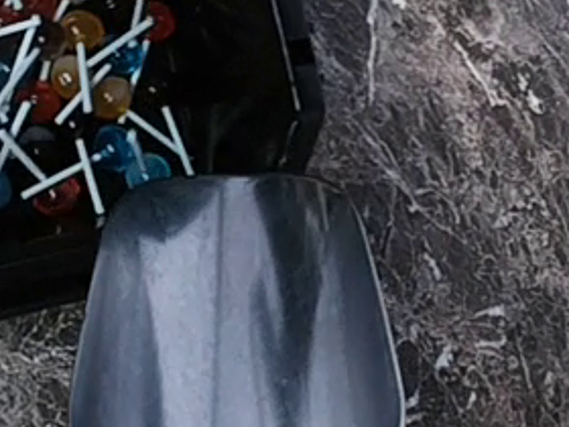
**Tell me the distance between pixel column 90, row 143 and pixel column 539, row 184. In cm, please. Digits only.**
27

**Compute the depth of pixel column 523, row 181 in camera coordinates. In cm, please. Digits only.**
38

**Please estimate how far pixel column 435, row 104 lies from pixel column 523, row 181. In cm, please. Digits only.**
7

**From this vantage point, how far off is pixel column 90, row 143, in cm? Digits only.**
22

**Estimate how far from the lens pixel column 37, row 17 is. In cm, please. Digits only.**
21

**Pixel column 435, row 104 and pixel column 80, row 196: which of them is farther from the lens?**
pixel column 435, row 104

